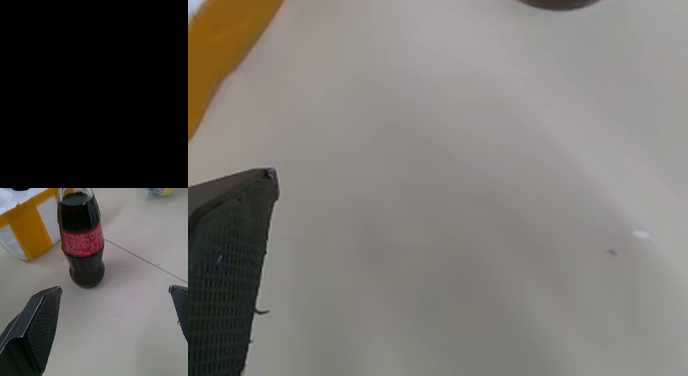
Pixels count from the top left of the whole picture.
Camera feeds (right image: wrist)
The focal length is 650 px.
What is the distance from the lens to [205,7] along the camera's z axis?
0.223 meters

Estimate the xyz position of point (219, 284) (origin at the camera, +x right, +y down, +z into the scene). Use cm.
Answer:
(-2.6, 1.2, 7.9)

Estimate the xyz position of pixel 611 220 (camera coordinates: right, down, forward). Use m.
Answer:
(0.054, 0.010, 0.202)

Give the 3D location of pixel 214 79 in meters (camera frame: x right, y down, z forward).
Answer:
(-0.083, -0.041, 0.239)

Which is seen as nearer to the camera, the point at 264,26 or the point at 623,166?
the point at 623,166

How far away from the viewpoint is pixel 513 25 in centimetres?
24.1

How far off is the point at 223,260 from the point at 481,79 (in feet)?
0.535

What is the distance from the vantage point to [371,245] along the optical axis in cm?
20.5

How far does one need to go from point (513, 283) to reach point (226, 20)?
14.0cm

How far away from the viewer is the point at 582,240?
7.87 inches

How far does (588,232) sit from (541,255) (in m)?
0.017

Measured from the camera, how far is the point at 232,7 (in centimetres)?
23.5

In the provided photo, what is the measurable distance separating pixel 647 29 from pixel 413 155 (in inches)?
3.90

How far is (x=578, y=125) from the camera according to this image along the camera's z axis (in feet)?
0.716

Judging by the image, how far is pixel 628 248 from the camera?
0.197 meters

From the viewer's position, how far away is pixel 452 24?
244 millimetres

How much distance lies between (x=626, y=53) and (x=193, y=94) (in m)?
0.157

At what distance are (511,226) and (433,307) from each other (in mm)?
35

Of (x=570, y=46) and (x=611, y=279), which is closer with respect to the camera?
(x=611, y=279)

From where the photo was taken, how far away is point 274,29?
0.251m
